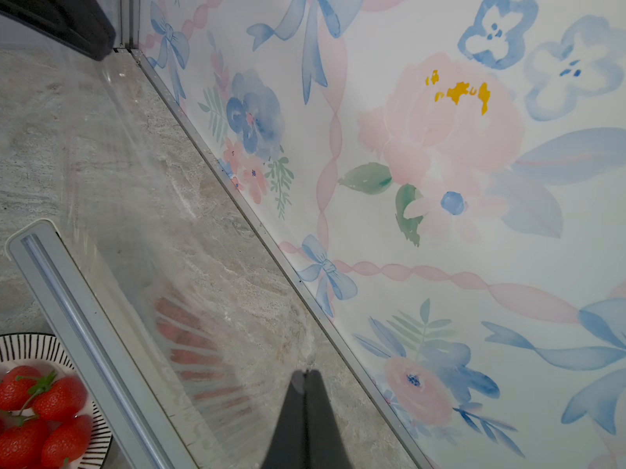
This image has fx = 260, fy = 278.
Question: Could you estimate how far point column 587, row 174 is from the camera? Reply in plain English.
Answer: Somewhere near 10 inches.

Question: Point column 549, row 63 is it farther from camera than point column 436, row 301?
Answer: No.

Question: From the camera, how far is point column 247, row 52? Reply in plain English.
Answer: It's roughly 18 inches from the lens.

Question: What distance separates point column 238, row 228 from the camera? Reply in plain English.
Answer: I'd say 21 inches.

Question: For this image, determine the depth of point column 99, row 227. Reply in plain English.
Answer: 16 inches from the camera.

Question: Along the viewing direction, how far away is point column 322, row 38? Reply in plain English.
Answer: Around 14 inches.

